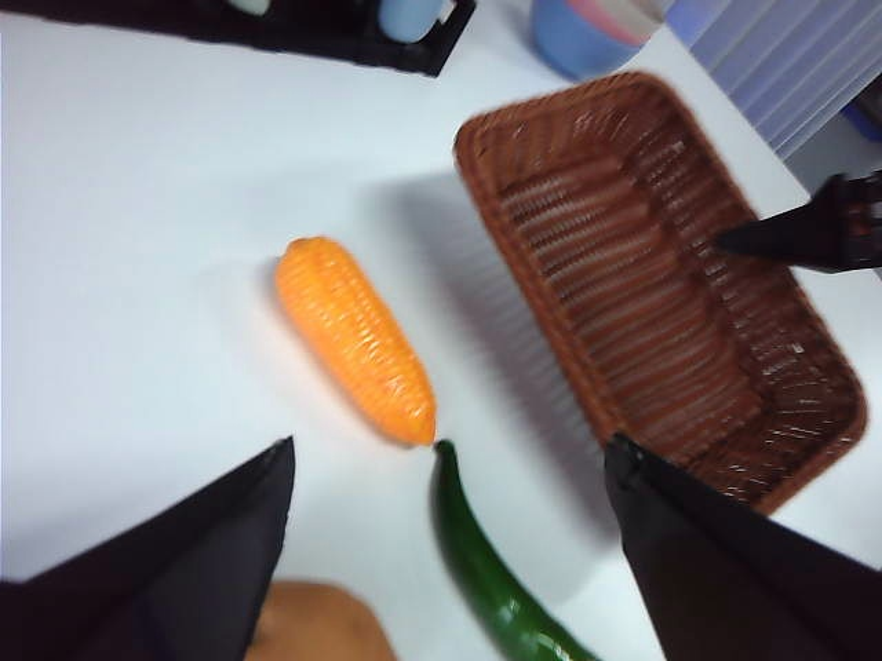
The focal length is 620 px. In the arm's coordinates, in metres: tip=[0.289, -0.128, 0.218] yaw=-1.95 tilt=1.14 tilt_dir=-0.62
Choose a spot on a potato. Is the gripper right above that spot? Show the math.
Potato: pixel (319, 627)
Where the gripper would land: (281, 630)
Gap right in the picture ≈ 0.014 m
Gap up in the picture ≈ 0.003 m
Picture right, in the arm's axes = (cos(yaw), sin(yaw)) = (cos(-1.95), sin(-1.95)) = (-0.370, -0.929)
Picture up, in the arm's axes = (-sin(yaw), cos(yaw)) = (0.929, -0.370)
Move = gap right × picture right + gap up × picture up = 0.014 × (-0.370, -0.929) + 0.003 × (0.929, -0.370) = (-0.002, -0.014) m
New position = tip + move = (0.289, -0.128) + (-0.002, -0.014) = (0.287, -0.142) m
Length of the move = √((-0.002)² + (-0.014)²) = 0.014 m
Lined up (within 0.02 m)? 0.014 < 0.02, so yes
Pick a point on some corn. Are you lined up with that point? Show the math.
Corn: pixel (357, 335)
Where the gripper would land: (281, 630)
Gap right in the picture ≈ 0.017 m
Gap up in the picture ≈ 0.152 m
Picture right, in the arm's axes = (cos(yaw), sin(yaw)) = (cos(-1.95), sin(-1.95)) = (-0.370, -0.929)
Picture up, in the arm's axes = (-sin(yaw), cos(yaw)) = (0.929, -0.370)
Move = gap right × picture right + gap up × picture up = 0.017 × (-0.370, -0.929) + 0.152 × (0.929, -0.370) = (0.135, -0.072) m
New position = tip + move = (0.289, -0.128) + (0.135, -0.072) = (0.424, -0.200) m
Length of the move = √(0.135² + (-0.072)²) = 0.153 m
Lined up (within 0.02 m)? 0.153 ≥ 0.02, so no
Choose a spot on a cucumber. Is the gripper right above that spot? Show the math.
Cucumber: pixel (489, 565)
Where the gripper would land: (281, 630)
Gap right in the picture ≈ 0.106 m
Gap up in the picture ≈ 0.052 m
Picture right, in the arm's axes = (cos(yaw), sin(yaw)) = (cos(-1.95), sin(-1.95)) = (-0.370, -0.929)
Picture up, in the arm's axes = (-sin(yaw), cos(yaw)) = (0.929, -0.370)
Move = gap right × picture right + gap up × picture up = 0.106 × (-0.370, -0.929) + 0.052 × (0.929, -0.370) = (0.009, -0.118) m
New position = tip + move = (0.289, -0.128) + (0.009, -0.118) = (0.298, -0.246) m
Length of the move = √(0.009² + (-0.118)²) = 0.118 m
Lined up (within 0.02 m)? 0.118 ≥ 0.02, so no
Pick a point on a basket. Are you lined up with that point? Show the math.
Basket: pixel (662, 302)
Where the gripper would land: (281, 630)
Gap right in the picture ≈ 0.241 m
Gap up in the picture ≈ 0.257 m
Picture right, in the arm's axes = (cos(yaw), sin(yaw)) = (cos(-1.95), sin(-1.95)) = (-0.370, -0.929)
Picture up, in the arm's axes = (-sin(yaw), cos(yaw)) = (0.929, -0.370)
Move = gap right × picture right + gap up × picture up = 0.241 × (-0.370, -0.929) + 0.257 × (0.929, -0.370) = (0.150, -0.319) m
New position = tip + move = (0.289, -0.128) + (0.150, -0.319) = (0.439, -0.447) m
Length of the move = √(0.150² + (-0.319)²) = 0.353 m
Lined up (within 0.02 m)? 0.353 ≥ 0.02, so no
